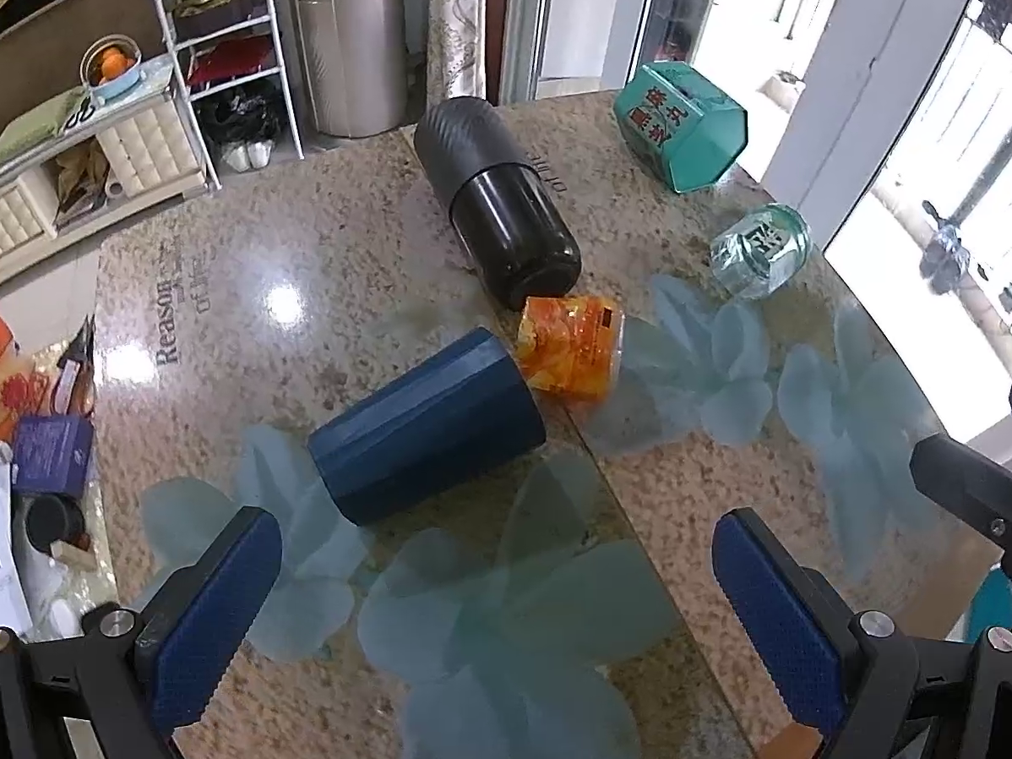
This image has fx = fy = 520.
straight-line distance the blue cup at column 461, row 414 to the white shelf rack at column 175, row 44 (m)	1.494
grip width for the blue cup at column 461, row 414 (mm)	65
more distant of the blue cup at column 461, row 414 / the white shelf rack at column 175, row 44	white shelf rack
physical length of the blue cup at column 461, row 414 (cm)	11.5
